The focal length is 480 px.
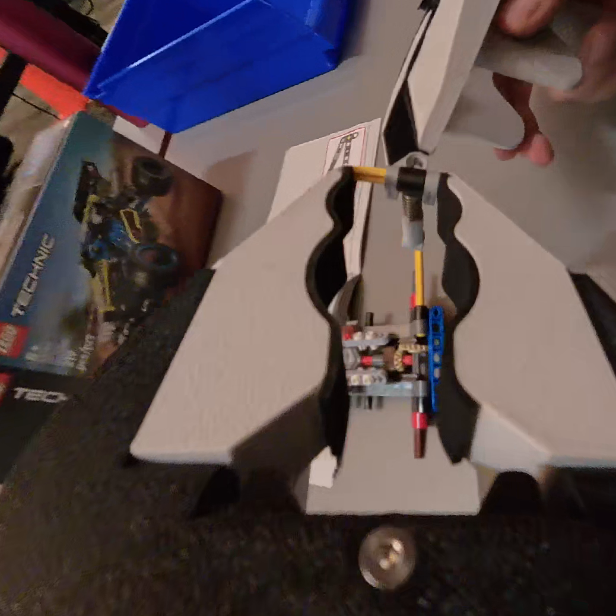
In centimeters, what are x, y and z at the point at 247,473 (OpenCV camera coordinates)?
(-0.7, 2.1, 7.0)

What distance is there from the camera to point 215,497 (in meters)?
0.069

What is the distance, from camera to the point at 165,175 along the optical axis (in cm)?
43.4

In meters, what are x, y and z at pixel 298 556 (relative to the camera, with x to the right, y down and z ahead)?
(0.000, 0.025, 0.056)

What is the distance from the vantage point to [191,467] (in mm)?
70

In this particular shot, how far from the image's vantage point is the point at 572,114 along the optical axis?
255 mm

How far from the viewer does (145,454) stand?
72 millimetres

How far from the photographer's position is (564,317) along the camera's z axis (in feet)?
0.260

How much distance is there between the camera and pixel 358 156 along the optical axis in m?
0.369

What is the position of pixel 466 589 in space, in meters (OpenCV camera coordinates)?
(0.016, 0.027, 0.051)

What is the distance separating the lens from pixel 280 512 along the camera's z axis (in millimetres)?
63

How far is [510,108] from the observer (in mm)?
184
